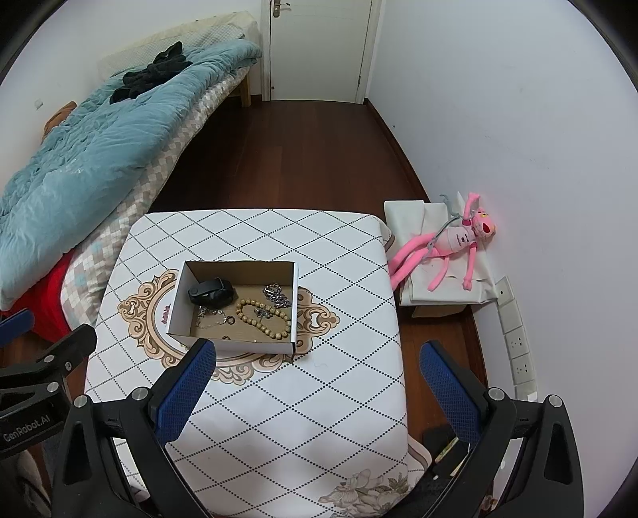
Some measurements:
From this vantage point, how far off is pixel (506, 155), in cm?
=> 53.1 cm.
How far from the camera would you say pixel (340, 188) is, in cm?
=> 118.5 cm.
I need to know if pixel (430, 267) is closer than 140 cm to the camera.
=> Yes.
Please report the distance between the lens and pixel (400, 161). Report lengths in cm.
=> 134.9 cm.
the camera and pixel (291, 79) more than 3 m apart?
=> No.
